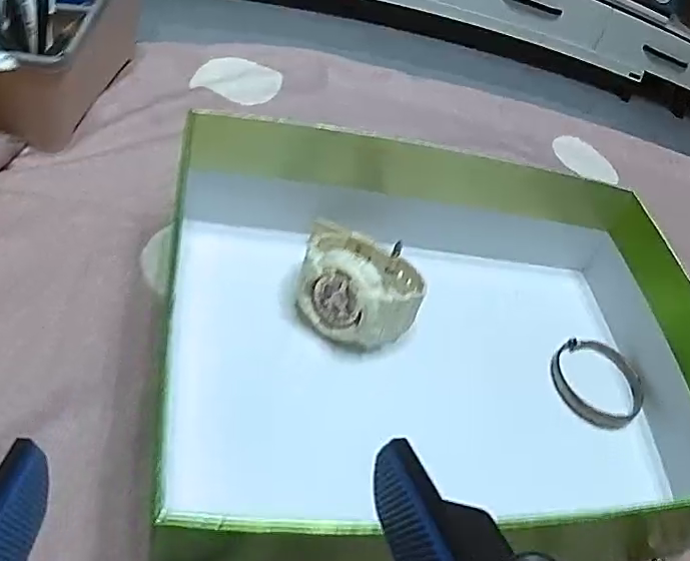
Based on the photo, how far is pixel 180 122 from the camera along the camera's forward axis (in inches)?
15.81

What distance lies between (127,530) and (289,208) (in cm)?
18.9

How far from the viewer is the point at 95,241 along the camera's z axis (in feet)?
0.998

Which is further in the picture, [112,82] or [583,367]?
[112,82]

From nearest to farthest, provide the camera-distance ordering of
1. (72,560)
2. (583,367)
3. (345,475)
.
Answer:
(72,560), (345,475), (583,367)

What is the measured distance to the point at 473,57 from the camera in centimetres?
186.0

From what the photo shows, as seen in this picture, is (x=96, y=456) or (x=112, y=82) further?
(x=112, y=82)

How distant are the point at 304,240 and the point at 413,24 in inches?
67.29

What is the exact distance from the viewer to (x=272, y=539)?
15.8 centimetres

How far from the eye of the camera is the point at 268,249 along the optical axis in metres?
0.332

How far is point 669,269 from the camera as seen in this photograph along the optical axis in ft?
1.061

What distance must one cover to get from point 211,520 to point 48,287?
17.8 centimetres

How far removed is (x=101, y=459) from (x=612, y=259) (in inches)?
12.61

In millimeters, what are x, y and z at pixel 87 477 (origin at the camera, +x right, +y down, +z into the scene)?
(-98, 78, 216)

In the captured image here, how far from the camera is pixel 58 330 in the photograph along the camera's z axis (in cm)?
25.9

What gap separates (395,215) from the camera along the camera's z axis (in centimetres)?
34.6

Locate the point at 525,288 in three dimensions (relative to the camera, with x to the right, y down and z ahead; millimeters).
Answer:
(113, 4, 374)

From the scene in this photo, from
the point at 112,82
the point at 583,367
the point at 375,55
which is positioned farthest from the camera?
the point at 375,55

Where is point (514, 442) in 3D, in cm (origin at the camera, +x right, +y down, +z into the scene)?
(8.6, 7.7, 28.9)

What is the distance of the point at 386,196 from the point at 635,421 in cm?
19.4

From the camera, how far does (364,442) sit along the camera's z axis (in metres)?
0.266

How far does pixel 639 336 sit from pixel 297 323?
0.207m

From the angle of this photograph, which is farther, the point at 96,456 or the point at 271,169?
the point at 271,169
